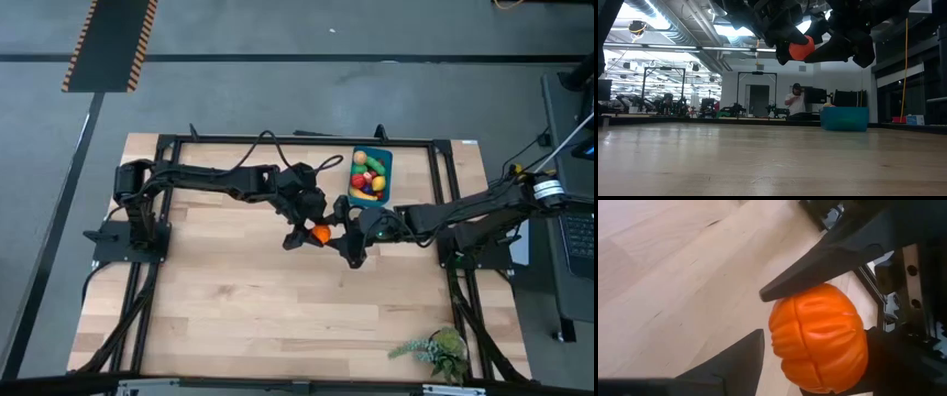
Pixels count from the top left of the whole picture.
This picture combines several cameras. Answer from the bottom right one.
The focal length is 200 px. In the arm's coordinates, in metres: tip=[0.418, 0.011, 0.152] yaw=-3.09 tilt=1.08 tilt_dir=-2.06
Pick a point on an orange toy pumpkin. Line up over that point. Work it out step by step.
Orange toy pumpkin: pixel (818, 339)
Where the gripper would land: (692, 374)
Error right in the image ≈ -0.017 m (as if seen from straight overhead; perspective puts the point's pixel right of the landing spot)
Error up in the image ≈ -0.009 m (as if seen from straight overhead; perspective puts the point's pixel above the landing spot)
Image right, in the arm's axes = (cos(yaw), sin(yaw)) = (cos(-3.09), sin(-3.09)) = (-0.999, -0.052)
Image up, in the arm's axes = (-sin(yaw), cos(yaw)) = (0.052, -0.999)
Move = error right · image right + error up · image up = -0.017 · (-0.999, -0.052) + (-0.009) · (0.052, -0.999) = (0.017, 0.010) m
New position = tip + move = (0.418, 0.011) + (0.017, 0.010) = (0.435, 0.021) m
Distance to move = √(0.017² + 0.010²) = 0.01972 m
Lined up already (within 0.02 m)? 0.01972 < 0.02, so yes
